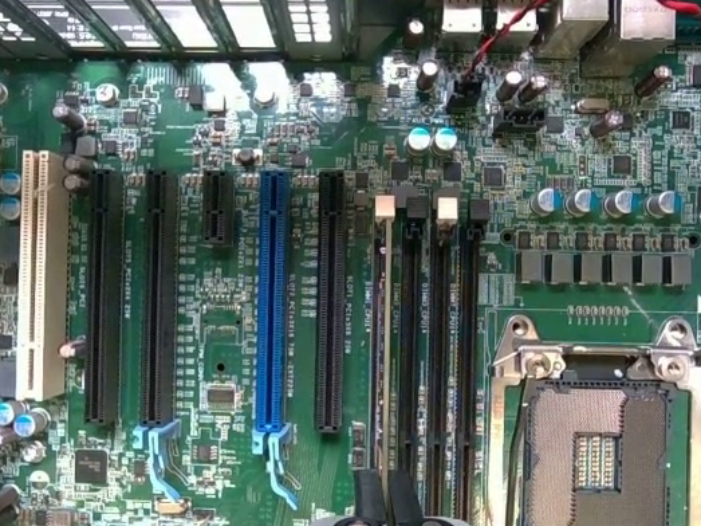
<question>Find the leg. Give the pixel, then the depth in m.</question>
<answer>leg not visible</answer>
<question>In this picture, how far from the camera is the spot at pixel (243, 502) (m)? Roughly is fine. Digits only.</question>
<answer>0.19</answer>
